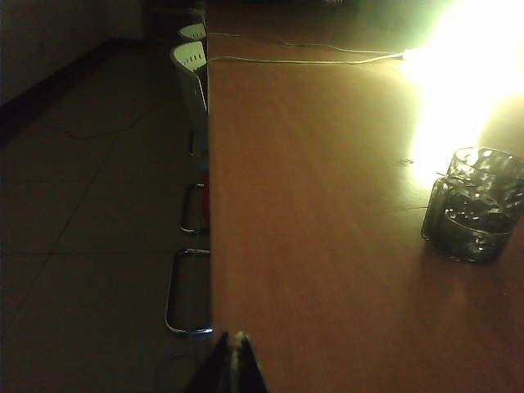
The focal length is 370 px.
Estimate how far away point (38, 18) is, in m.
3.33
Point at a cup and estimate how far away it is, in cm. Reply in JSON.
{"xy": [475, 207], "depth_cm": 35.0}
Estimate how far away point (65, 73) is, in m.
3.94
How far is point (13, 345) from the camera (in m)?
1.21
